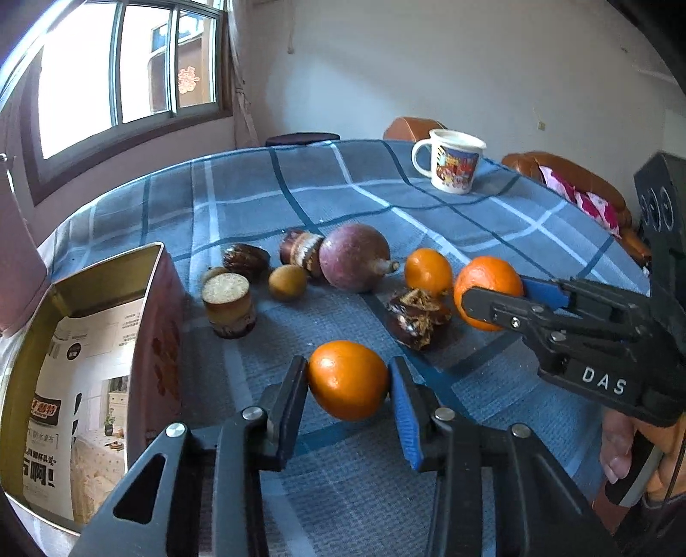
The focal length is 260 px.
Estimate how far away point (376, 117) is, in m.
2.038
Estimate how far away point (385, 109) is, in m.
1.970
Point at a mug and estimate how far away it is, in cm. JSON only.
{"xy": [455, 151], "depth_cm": 34.2}
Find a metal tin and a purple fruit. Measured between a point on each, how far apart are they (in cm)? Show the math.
Metal tin: at (144, 273), depth ≈ 17.4 cm
Purple fruit: at (353, 254), depth ≈ 17.1 cm
Offset in the image plane ≈ 17.5 cm
Depth offset = 17.4 − 17.1 = 0.3 cm
Distance = √(offset in the image plane² + depth offset²) = √(17.5² + 0.3²) = 17.5 cm
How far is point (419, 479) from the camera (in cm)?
10.0
